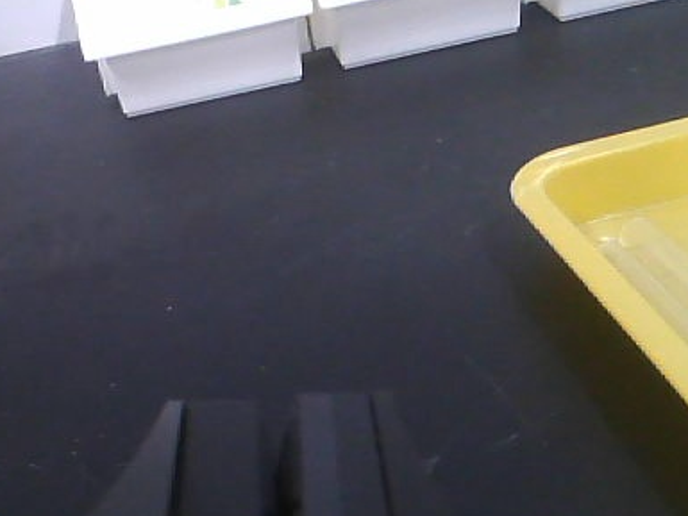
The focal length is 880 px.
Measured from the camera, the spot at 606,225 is 0.42m away.
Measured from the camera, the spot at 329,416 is 0.11m away.
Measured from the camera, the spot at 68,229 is 0.49m away.
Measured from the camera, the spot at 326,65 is 0.64m away.
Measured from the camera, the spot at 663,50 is 0.58m away.
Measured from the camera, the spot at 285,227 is 0.46m away.
